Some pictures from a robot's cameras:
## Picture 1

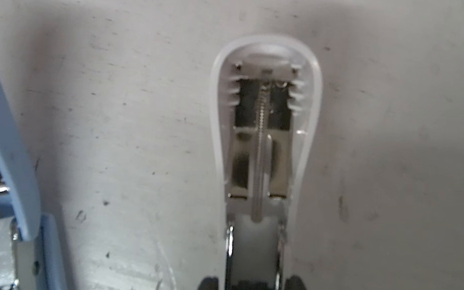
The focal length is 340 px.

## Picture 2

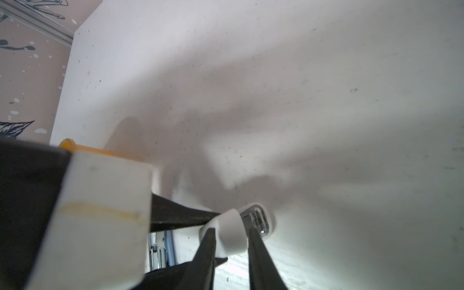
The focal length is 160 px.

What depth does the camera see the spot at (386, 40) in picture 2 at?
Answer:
It's 11.4 centimeters away.
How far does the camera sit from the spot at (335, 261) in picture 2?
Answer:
Around 11.0 centimeters.
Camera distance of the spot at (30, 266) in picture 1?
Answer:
11.1 centimeters from the camera.
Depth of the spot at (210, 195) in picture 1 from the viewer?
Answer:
Close to 12.1 centimeters.
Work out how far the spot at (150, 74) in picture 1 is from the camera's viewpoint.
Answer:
Approximately 11.9 centimeters.
